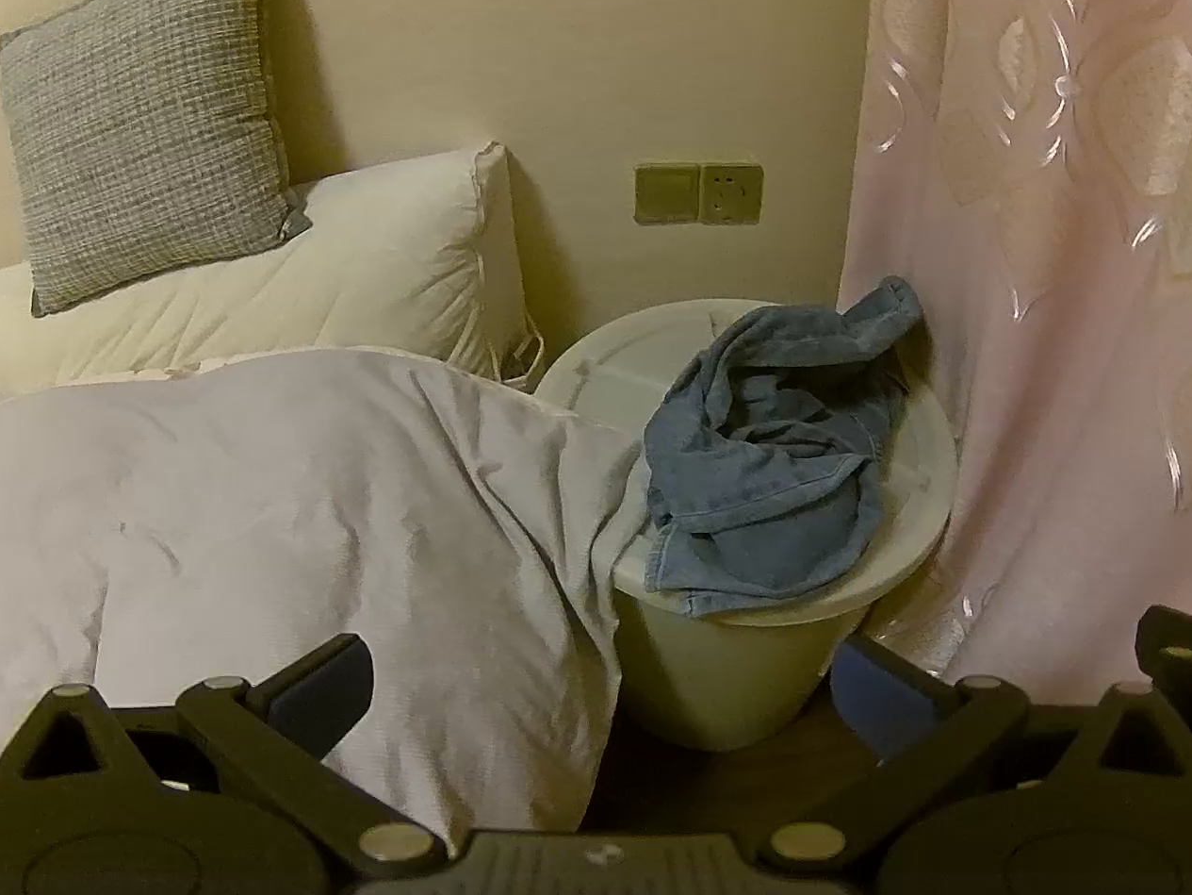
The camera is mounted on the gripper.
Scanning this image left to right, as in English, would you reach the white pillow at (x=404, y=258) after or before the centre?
before

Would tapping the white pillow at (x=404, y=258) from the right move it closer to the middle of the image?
no

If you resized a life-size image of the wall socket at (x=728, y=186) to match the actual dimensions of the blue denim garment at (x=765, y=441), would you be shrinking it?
no

